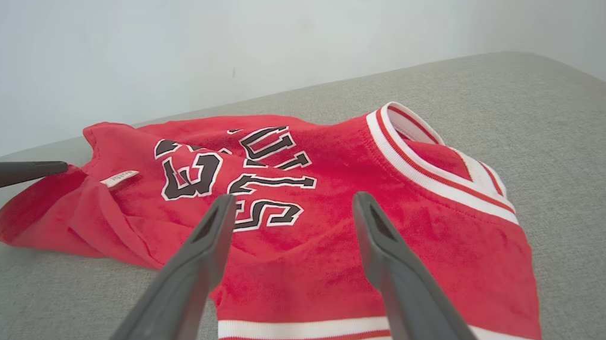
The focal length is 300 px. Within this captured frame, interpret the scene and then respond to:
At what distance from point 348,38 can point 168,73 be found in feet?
1.208

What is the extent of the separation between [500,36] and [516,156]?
18.79 inches

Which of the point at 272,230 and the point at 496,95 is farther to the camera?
the point at 496,95

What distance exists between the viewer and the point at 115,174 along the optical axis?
297 millimetres

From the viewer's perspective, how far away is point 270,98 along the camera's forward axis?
1.432ft

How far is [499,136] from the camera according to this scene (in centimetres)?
25.6

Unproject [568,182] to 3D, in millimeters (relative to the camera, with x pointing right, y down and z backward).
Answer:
(191, 9, -203)

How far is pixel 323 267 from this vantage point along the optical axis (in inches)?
6.53

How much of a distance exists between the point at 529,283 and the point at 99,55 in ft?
2.459

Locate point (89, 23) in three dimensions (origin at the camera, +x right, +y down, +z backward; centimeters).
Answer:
(-40.2, -27.8, -56.5)

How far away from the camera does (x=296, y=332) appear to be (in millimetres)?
153

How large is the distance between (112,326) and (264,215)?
127 mm

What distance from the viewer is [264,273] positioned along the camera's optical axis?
0.168 metres

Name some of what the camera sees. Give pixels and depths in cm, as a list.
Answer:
- garment [310,238]: 18.1 cm

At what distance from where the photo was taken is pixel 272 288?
0.539 ft

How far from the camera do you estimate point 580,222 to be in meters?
0.177

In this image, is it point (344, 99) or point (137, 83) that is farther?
point (137, 83)

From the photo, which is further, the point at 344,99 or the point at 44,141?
the point at 44,141
